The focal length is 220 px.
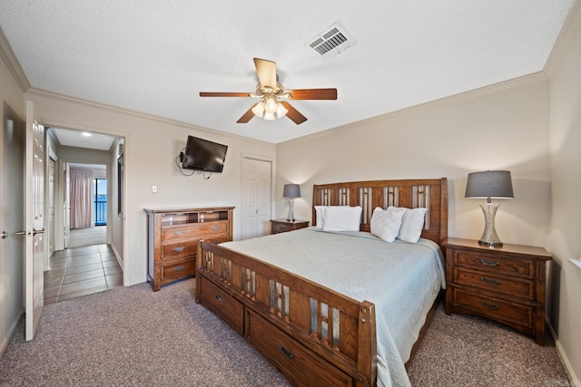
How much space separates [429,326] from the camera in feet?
7.01

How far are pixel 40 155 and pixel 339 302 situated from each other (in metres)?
3.31

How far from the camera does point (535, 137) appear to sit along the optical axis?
2252 millimetres

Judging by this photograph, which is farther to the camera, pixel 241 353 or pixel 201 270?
pixel 201 270

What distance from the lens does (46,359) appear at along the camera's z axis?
5.71 feet

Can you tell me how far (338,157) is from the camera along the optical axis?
392 cm

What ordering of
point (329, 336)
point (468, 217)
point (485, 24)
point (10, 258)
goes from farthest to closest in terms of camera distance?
1. point (468, 217)
2. point (10, 258)
3. point (485, 24)
4. point (329, 336)

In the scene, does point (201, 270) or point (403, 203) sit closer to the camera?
point (201, 270)

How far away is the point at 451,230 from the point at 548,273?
0.84 meters

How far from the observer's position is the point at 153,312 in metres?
2.44

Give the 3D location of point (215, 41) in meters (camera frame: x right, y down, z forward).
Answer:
(-0.58, -1.19, 1.73)

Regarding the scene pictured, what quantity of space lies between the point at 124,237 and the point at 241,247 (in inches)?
78.5

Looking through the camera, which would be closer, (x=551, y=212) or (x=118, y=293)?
(x=551, y=212)

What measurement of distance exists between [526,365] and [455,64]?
2.51 meters

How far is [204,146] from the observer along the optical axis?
356cm

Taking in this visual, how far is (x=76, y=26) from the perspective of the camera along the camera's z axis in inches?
62.6

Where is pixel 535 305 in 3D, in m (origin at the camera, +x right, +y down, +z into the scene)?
(2.08, 0.96, 1.88)

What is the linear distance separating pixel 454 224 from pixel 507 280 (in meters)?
0.81

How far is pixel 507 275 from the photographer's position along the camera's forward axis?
2.03 meters

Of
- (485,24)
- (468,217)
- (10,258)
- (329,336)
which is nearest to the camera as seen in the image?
(329,336)

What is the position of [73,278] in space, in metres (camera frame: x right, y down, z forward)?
(-3.33, 1.31, 3.40)

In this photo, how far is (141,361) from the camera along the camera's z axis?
1730 mm

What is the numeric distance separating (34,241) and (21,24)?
1.74 meters
